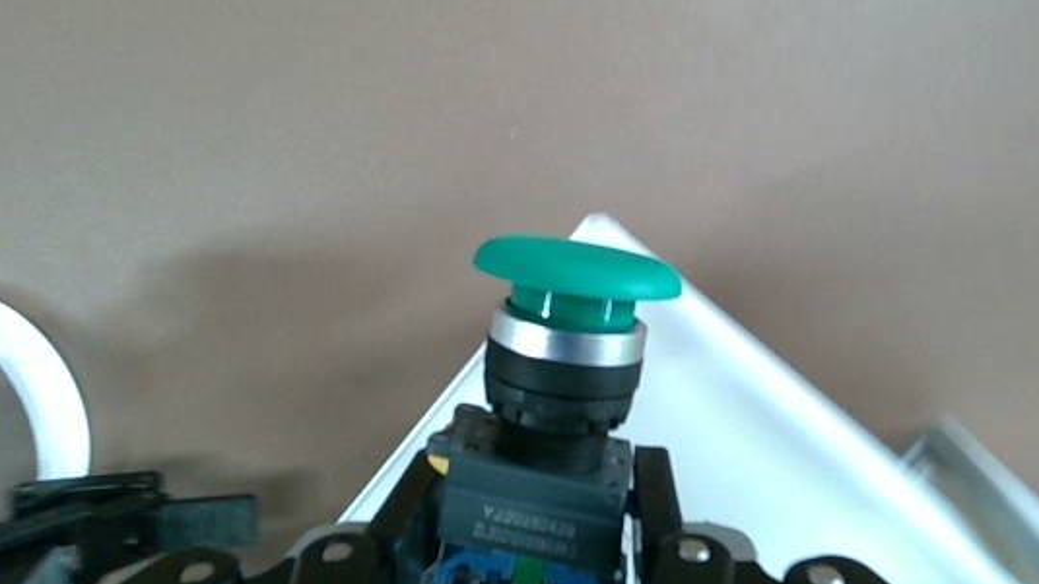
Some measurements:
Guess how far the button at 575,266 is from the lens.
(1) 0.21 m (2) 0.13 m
(2)

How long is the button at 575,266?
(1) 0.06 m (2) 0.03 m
(2)

